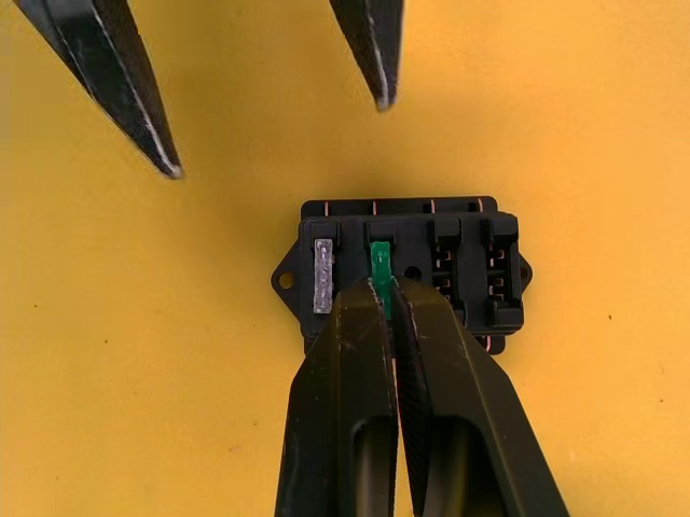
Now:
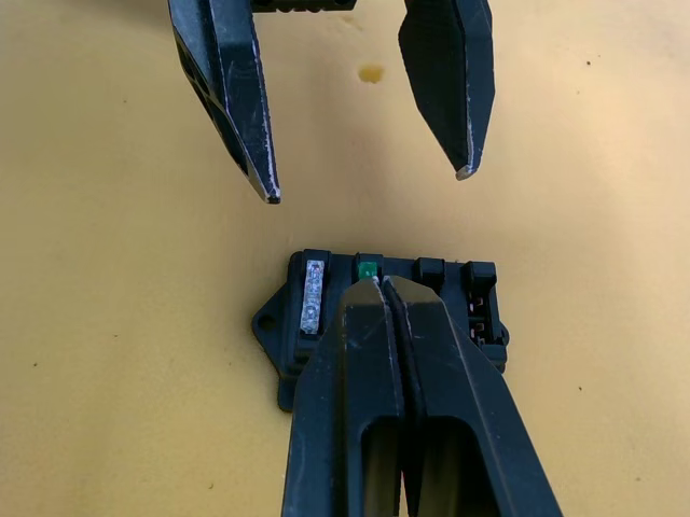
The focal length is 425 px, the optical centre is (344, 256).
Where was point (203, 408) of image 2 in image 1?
[240, 367]
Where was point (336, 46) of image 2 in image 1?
out of view
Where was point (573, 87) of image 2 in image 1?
out of view
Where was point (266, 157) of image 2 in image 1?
moved
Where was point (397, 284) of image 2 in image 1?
on the gripper
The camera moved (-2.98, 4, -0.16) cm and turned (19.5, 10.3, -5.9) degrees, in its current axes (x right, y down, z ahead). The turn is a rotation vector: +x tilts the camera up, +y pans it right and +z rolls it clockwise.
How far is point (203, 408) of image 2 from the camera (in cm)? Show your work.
In image 1: (240, 367)
Lens distortion: small
With the camera's turn undone = (240, 367) rotated by (-19.5, -10.3, 5.9) degrees = (105, 541)
Shift in y = 541 - 408 = 133 px
Pixels from centre = 541 - 256 = 285 px
Depth = (focal length * move down - pixels from centre * move ahead) / shift = (425 * 4 - 285 * (-0.16)) / 133 = (1700 - (-45.6)) / 133 = 1745.6 / 133 = 13.1 cm
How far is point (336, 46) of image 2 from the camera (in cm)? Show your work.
In image 1: out of view, so can't triangulate
Depth: about 19.7 cm
